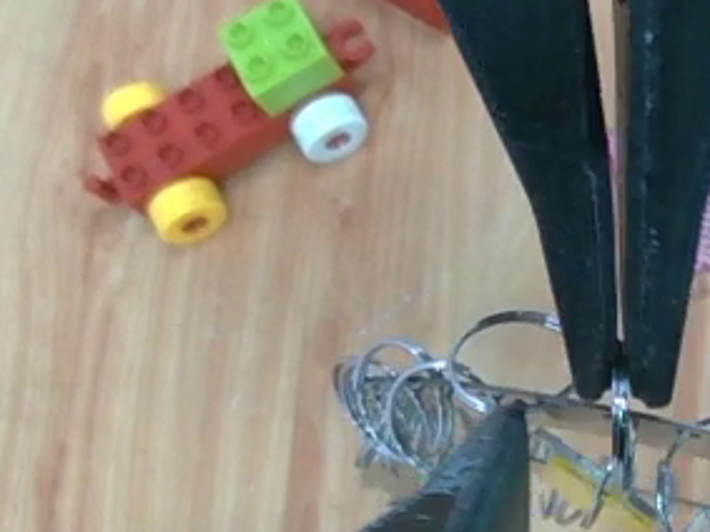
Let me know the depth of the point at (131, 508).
Its depth is about 437 mm.
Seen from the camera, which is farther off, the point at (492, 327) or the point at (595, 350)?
Probably the point at (492, 327).
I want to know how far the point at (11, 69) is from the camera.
That's 511 mm.
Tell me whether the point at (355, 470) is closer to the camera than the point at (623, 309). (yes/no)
No.
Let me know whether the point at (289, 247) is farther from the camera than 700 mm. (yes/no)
No.
